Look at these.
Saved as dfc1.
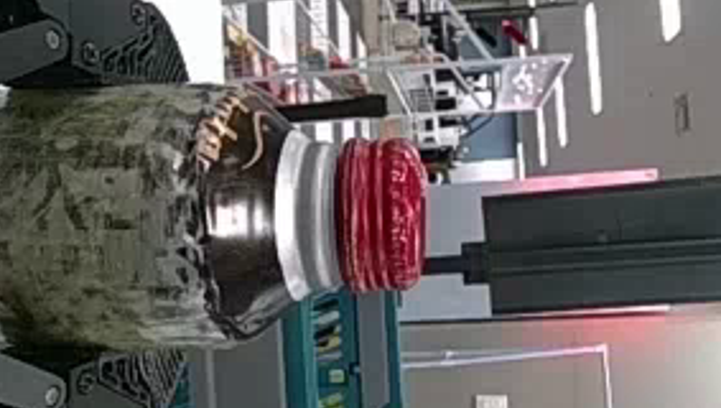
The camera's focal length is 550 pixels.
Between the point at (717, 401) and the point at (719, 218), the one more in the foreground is the point at (719, 218).
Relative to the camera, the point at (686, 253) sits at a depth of 4.4 feet.
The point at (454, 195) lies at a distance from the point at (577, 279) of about 2.8 feet.
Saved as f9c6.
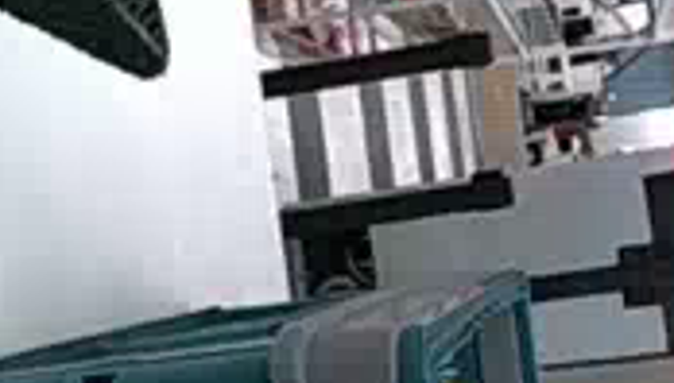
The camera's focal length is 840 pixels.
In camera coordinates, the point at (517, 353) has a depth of 1.9 feet.
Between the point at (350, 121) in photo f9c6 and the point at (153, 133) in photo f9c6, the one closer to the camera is the point at (153, 133) in photo f9c6.
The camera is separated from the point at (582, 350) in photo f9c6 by 7.2 feet.
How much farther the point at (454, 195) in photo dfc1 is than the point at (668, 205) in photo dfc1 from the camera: 2.7 feet.
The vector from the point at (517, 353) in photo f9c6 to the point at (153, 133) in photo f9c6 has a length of 1.0 feet.
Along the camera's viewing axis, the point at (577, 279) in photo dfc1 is 4.8 feet out.
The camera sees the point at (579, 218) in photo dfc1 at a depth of 4.8 feet.
